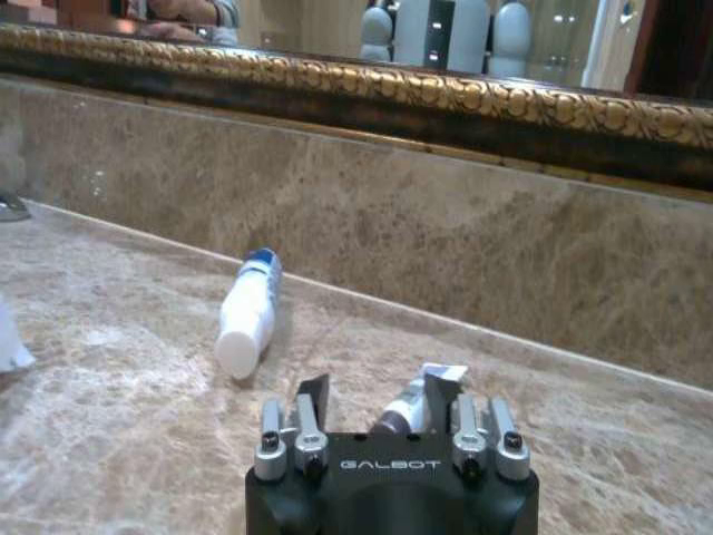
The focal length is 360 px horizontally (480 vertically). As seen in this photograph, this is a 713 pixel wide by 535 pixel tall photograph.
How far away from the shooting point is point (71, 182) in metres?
0.490

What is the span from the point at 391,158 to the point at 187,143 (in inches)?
9.77

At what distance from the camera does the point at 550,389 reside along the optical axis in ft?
0.952

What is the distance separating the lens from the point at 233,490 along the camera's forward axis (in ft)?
0.556

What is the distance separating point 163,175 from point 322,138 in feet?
0.703

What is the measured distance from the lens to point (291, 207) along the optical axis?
1.334 ft

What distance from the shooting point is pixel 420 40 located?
1.051 meters

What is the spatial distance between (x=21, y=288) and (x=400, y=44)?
41.02 inches

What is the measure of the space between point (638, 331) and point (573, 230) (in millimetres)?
92

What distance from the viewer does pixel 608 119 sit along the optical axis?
0.985ft

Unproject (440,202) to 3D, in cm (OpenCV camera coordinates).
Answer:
(8.1, -5.4, 36.1)

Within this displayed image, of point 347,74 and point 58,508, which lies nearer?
point 58,508

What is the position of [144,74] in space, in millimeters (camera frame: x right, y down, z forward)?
(-255, -178, 426)

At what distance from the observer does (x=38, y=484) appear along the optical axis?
158mm

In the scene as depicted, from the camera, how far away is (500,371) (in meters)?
0.304

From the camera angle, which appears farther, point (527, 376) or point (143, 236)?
point (143, 236)

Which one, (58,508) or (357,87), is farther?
(357,87)

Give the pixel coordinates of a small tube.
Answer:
(402,411)
